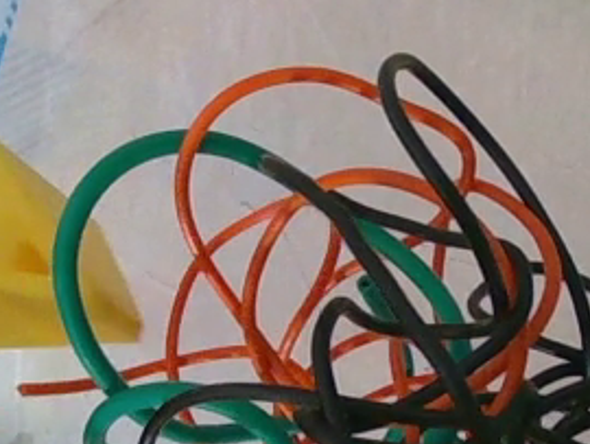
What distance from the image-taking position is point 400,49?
10.49 inches

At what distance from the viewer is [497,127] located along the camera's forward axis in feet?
0.749

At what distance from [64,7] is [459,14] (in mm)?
332

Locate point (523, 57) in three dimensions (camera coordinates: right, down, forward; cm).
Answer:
(6.1, -4.3, 22.5)

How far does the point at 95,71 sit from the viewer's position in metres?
0.466

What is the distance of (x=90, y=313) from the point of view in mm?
128

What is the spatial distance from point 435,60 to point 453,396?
17.7cm

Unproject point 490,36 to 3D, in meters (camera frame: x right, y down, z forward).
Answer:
(0.055, -0.051, 0.236)

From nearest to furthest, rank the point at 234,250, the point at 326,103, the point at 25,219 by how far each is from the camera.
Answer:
the point at 25,219 → the point at 326,103 → the point at 234,250

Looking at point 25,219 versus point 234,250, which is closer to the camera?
point 25,219

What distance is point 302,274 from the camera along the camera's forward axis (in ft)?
0.947

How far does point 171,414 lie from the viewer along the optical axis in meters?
0.112

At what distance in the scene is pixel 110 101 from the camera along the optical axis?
0.443 metres

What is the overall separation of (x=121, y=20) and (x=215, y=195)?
5.94 inches

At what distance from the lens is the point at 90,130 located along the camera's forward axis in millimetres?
456

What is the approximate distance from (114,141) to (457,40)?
0.747 ft

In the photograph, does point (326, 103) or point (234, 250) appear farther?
point (234, 250)

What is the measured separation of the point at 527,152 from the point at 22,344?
0.427ft

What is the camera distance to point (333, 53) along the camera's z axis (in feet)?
0.966

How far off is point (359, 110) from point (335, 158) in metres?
0.018

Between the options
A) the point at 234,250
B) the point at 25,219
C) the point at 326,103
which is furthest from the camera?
the point at 234,250

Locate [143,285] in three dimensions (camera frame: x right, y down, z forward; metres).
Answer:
(-0.065, 0.028, 0.382)
